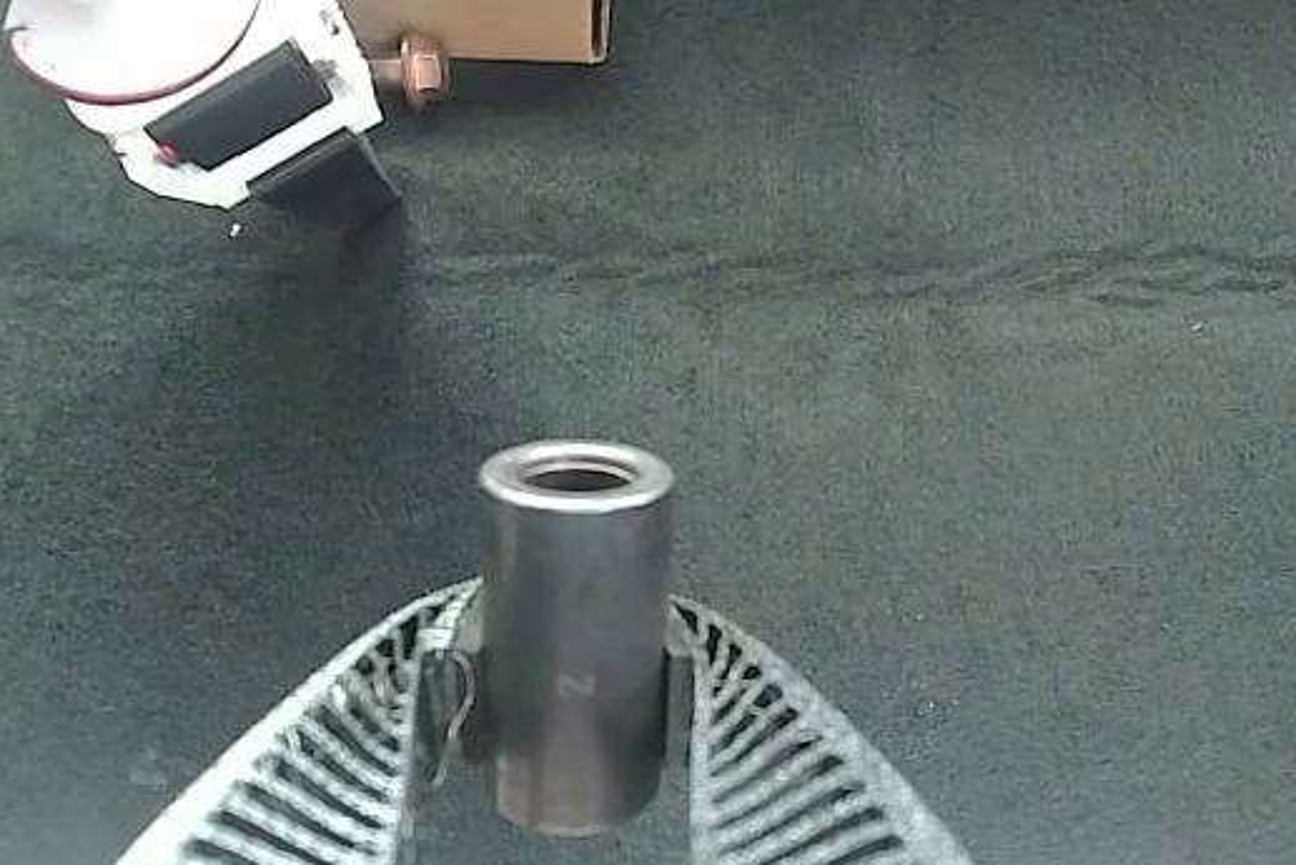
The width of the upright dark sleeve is 1.9 cm.
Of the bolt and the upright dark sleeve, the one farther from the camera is the bolt.
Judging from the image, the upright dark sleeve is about 4.2 cm long.
